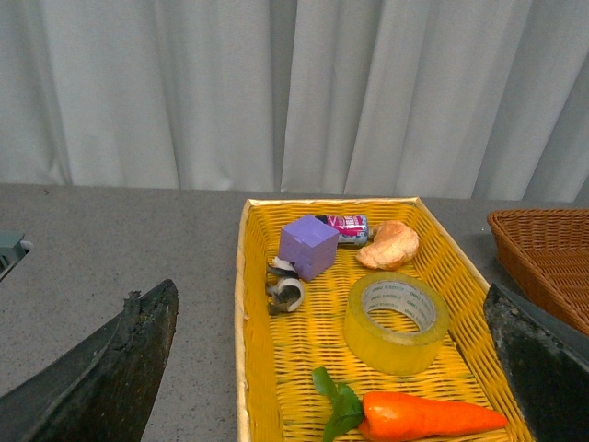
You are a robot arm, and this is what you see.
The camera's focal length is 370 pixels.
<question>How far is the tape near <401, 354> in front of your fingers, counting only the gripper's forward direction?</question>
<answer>6.9 in.</answer>
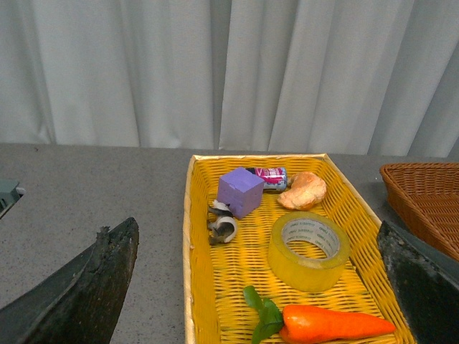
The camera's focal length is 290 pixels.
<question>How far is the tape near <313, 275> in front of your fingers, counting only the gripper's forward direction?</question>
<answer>6.9 in.</answer>
